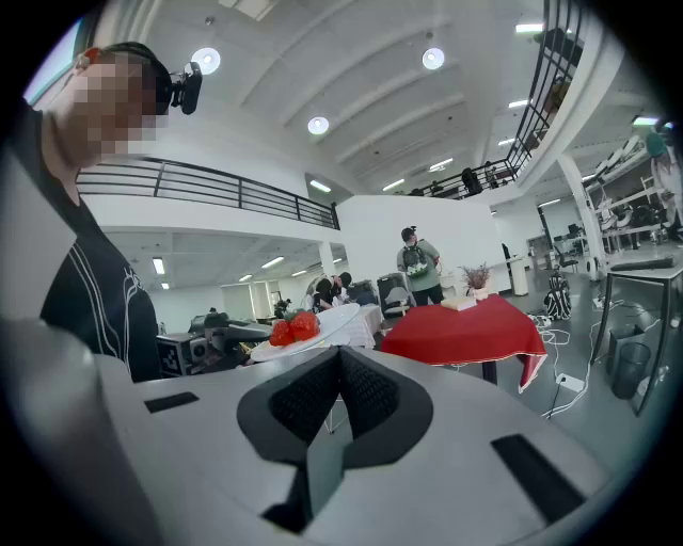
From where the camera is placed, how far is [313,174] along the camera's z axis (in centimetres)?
496.6

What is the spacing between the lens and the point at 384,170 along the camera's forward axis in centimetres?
680.1

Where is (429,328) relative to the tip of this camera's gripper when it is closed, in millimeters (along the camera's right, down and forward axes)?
(468, 259, 649)

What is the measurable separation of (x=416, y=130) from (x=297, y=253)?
647.5 centimetres

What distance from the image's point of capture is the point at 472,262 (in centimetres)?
294.5

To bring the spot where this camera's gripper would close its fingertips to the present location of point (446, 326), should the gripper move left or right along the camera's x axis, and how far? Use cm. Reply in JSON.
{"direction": "right", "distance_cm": 53.7}

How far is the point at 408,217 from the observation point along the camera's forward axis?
3.848 metres

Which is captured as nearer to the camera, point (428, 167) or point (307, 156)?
point (307, 156)

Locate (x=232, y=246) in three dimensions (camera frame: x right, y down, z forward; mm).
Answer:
(-2639, -548, 3452)

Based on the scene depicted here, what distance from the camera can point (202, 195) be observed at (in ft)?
7.163

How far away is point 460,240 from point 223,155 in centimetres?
552.1

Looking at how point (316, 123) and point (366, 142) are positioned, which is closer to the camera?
point (316, 123)

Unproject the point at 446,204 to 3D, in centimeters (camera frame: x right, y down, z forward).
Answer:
(250.4, -155.7, 329.5)

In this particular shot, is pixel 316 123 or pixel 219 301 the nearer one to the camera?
pixel 316 123

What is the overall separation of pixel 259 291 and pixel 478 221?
8.209 metres

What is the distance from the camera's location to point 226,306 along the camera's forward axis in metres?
5.791

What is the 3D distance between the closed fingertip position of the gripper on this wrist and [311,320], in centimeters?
8.8

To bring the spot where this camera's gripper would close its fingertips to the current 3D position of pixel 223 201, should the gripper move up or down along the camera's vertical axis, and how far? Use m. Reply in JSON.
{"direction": "up", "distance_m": 1.340}

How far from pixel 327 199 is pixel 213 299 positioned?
19.971 ft

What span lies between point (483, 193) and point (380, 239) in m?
3.723

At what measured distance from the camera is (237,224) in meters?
2.457

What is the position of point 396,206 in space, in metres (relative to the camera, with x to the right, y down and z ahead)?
(1.473, -1.693, 4.034)

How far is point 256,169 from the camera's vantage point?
10.637 feet

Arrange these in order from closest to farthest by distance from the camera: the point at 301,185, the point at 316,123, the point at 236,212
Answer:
the point at 236,212 → the point at 316,123 → the point at 301,185

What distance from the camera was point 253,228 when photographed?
270.0 centimetres

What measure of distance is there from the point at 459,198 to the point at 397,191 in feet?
13.397

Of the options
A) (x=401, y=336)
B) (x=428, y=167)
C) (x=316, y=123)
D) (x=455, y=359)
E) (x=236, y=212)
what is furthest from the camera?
(x=428, y=167)
